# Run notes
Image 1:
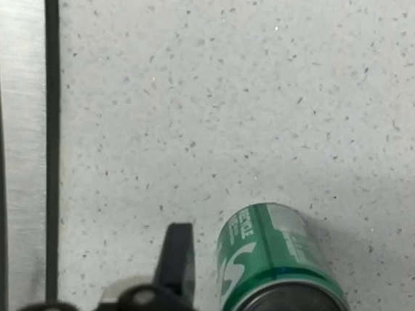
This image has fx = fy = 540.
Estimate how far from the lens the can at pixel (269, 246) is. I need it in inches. around 9.3 in
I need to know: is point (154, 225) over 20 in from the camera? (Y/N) N
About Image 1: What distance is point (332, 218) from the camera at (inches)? around 12.4 in
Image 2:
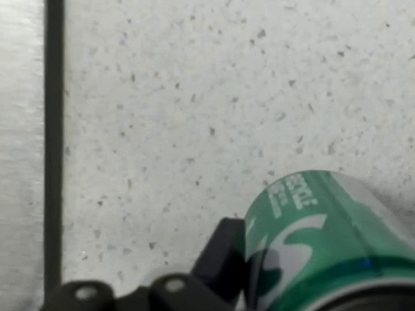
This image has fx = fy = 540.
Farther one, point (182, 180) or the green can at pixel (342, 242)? point (182, 180)
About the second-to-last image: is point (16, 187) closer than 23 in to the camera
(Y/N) Y
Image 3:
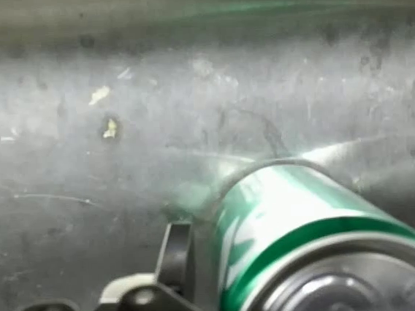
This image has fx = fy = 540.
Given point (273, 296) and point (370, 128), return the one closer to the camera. point (273, 296)
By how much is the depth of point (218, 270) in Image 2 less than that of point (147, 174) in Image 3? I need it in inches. 3.0 in
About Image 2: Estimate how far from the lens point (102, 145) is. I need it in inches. around 8.5 in
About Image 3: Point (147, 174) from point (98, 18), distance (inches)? around 2.3 in
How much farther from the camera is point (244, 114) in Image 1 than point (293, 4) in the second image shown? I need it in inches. 3.9 in
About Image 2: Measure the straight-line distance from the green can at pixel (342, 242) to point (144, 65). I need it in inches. around 4.5 in
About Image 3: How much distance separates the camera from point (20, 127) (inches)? around 7.9 in
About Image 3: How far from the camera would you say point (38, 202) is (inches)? around 8.0 in
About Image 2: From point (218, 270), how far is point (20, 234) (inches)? around 4.7 in
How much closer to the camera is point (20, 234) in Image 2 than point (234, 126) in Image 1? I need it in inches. 3.4 in
